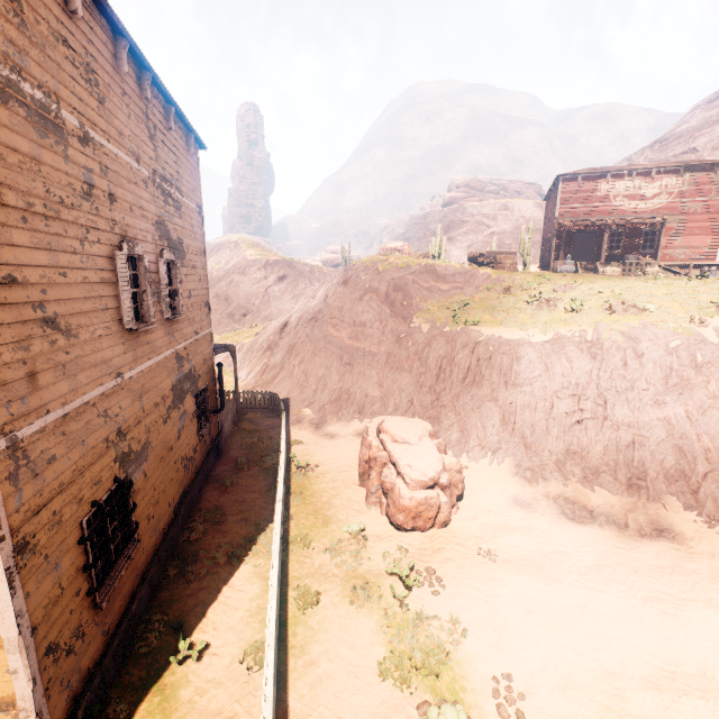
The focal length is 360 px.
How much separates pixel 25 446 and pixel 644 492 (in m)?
14.9

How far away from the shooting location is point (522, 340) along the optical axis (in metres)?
15.0

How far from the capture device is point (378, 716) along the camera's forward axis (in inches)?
226

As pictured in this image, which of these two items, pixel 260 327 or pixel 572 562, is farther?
pixel 260 327

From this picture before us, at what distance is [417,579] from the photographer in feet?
26.7

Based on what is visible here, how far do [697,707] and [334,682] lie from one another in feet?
19.5

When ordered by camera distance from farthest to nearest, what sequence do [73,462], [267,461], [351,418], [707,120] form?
[707,120] → [351,418] → [267,461] → [73,462]

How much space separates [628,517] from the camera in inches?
417

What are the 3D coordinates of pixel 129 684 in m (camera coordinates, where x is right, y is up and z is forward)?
(-3.91, -5.53, 6.11)

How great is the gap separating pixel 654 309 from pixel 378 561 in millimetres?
14636

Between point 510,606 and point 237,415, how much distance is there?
1397 centimetres

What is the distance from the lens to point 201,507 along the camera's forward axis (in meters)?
10.9

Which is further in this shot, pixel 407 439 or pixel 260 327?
pixel 260 327

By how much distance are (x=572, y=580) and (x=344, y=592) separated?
5.32 meters

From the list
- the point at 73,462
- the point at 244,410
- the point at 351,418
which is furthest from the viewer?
the point at 244,410

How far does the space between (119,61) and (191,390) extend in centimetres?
755

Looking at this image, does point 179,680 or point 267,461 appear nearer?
point 179,680

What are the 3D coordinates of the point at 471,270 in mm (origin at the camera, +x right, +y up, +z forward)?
(7463, 5963, 24000)

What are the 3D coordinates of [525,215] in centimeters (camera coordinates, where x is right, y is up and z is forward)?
(2535, 2209, 5500)

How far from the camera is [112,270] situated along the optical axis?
627 cm

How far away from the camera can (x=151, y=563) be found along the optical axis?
7430mm

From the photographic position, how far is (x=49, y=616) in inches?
178

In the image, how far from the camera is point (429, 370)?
16.6 m
